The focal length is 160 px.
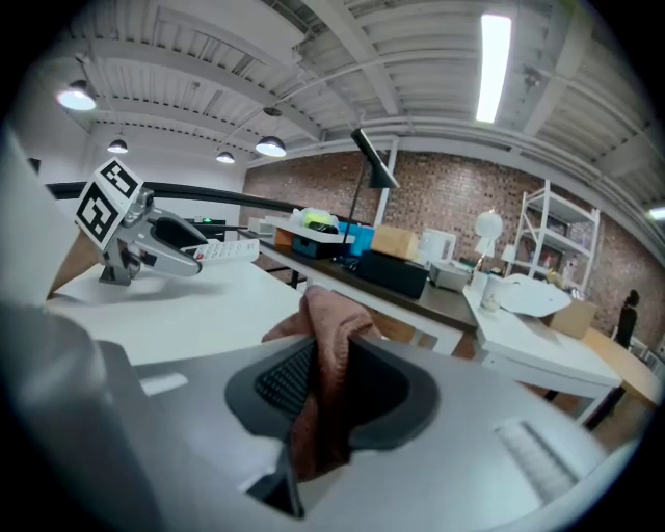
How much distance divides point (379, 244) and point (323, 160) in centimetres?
346.2

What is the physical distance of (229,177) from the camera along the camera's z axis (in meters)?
4.67

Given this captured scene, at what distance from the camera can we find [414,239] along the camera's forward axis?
45.6cm

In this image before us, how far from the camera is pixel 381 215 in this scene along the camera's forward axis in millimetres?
2432

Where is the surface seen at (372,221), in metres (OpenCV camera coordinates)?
(0.667, -0.659, 2.655)

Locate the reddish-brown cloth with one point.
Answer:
[324, 353]

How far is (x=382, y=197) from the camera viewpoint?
7.835 feet

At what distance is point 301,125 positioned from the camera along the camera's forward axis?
100.41 inches

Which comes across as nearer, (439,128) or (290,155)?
(439,128)

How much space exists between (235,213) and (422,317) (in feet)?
22.95

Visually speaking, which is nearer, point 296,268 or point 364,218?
point 296,268

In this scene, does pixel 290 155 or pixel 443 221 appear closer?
pixel 443 221

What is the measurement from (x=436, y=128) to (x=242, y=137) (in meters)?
4.65

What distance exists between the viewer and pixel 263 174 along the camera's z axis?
458.3 cm

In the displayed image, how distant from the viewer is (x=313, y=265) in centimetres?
53.2

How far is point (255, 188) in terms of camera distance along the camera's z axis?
491.3 centimetres

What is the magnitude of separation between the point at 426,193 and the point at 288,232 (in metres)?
2.32

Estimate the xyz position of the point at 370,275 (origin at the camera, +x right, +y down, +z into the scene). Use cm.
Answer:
(10.7, 4.9, 45.5)
